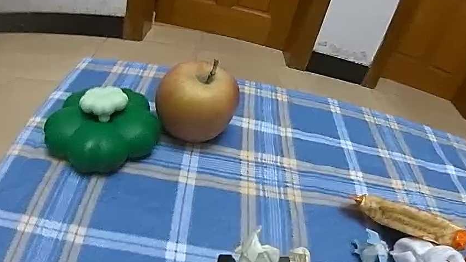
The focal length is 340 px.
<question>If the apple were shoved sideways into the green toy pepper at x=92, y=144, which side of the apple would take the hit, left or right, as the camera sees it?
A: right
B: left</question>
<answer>B</answer>
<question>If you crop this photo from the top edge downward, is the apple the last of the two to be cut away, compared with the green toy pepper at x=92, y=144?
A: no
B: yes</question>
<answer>A</answer>
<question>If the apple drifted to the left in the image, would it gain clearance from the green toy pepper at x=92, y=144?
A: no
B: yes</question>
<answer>A</answer>
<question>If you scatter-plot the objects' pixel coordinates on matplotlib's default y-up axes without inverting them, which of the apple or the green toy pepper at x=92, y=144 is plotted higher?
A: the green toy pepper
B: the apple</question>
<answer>A</answer>
